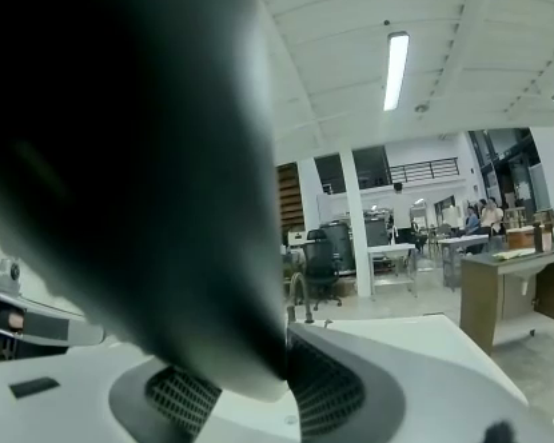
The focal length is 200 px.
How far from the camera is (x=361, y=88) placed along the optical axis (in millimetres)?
2427

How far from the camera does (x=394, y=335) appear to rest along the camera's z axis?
0.786 meters

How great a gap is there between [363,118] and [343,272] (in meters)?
2.806

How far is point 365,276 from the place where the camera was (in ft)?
10.764

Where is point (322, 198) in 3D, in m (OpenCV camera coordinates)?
(1.262, -0.648, 5.556)

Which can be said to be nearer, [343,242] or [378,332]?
[378,332]

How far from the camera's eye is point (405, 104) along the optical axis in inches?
108.32

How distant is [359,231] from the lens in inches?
133.56

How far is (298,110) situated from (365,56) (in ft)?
4.026

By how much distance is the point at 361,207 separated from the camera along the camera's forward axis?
3.429 meters

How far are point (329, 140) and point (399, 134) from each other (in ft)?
4.307

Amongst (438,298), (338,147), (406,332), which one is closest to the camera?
(406,332)

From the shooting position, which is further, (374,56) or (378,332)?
(374,56)

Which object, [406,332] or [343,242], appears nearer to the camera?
[406,332]

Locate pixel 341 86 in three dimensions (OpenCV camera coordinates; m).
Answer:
(0.880, -1.799, 2.379)

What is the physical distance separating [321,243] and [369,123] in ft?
7.707

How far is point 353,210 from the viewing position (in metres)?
3.481

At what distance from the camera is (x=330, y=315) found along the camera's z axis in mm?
2624

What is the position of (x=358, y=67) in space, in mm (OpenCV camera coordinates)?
(1012, -1849, 2040)

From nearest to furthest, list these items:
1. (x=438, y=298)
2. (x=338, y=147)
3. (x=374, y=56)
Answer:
1. (x=374, y=56)
2. (x=438, y=298)
3. (x=338, y=147)

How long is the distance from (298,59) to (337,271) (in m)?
3.138

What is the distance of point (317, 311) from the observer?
285.1cm

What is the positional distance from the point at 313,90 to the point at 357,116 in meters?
1.099
